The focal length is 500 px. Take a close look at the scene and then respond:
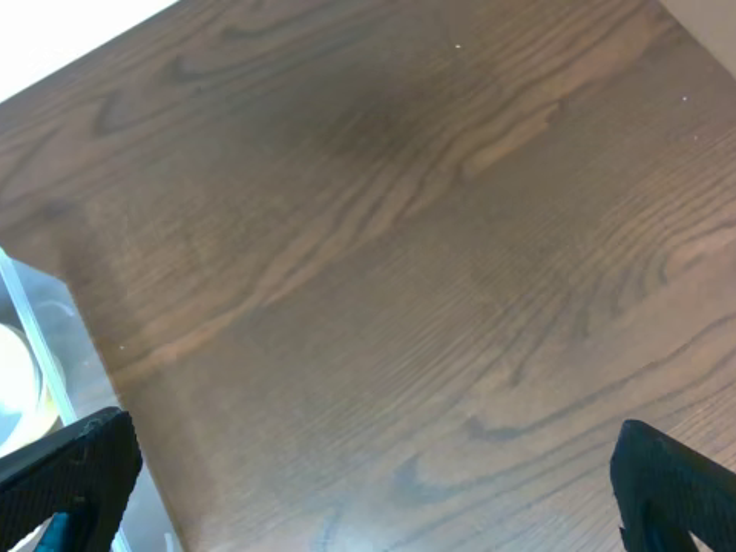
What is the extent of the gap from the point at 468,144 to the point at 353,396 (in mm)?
260

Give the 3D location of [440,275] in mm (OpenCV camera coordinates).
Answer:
(66, -1, 452)

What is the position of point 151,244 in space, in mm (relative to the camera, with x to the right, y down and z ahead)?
(-209, -30, 478)

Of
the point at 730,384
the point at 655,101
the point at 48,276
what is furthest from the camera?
the point at 655,101

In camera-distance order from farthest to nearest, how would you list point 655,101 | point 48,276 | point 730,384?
point 655,101 → point 48,276 → point 730,384

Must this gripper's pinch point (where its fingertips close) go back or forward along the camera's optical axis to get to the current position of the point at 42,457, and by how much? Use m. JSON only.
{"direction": "back", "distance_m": 0.020}

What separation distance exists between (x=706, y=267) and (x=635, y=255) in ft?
0.201

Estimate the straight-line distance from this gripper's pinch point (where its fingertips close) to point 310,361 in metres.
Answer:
0.354

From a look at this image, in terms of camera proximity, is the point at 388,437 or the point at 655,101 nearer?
the point at 388,437

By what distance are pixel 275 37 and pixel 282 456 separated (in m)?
0.418

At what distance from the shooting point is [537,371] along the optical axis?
16.81 inches

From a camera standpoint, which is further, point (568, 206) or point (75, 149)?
point (75, 149)

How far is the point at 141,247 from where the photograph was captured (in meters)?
0.477

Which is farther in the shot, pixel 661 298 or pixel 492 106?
pixel 492 106

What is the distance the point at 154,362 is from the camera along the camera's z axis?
0.451m

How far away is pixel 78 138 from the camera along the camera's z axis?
509 mm

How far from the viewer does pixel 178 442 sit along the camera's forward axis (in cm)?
43.4

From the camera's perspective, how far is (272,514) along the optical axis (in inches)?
16.36

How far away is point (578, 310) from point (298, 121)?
32.1 cm

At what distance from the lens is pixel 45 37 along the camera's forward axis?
0.496 metres

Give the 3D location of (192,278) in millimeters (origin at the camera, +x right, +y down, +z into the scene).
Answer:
(-165, 2, 467)

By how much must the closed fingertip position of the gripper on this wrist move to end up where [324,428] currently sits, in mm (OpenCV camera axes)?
(-37, 97, 334)

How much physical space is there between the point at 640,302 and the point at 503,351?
128 millimetres

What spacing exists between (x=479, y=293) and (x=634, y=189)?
0.176 metres

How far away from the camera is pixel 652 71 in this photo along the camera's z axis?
48.4 cm

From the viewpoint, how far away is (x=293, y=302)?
45.5 cm

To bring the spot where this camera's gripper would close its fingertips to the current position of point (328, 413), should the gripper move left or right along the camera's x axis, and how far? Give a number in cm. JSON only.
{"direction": "left", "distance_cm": 3.4}
